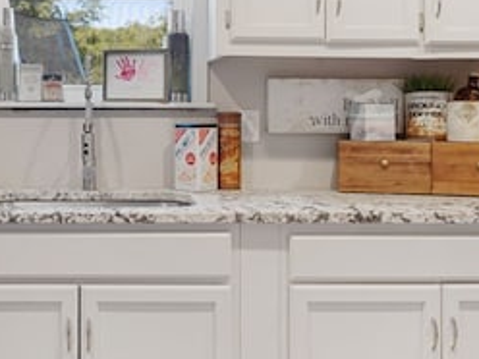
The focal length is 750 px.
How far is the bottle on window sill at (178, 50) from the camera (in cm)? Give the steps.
Edge pixels: (177, 8), (178, 102)
Physical size ≈ 34.1 cm
Size in pixels = √((178 − 177)² + (102 − 8)²) = 94 px
Depth = focal length × physical size ÷ size in pixels = 750 × 34.1 ÷ 94 = 272.1 cm
